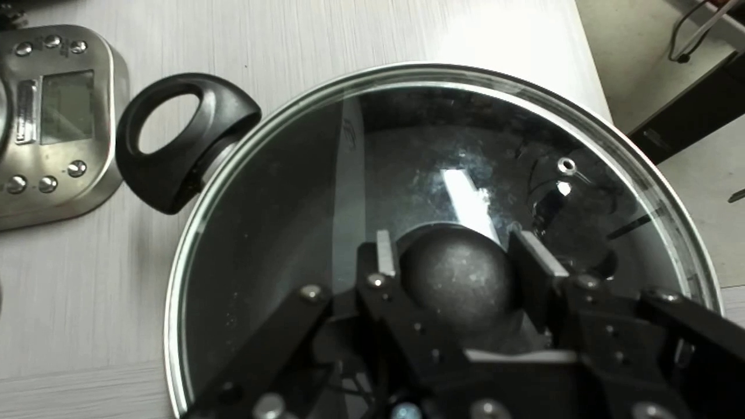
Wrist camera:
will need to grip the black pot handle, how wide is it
~2.2 inches
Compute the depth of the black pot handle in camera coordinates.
~9.3 inches
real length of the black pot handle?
~3.1 inches
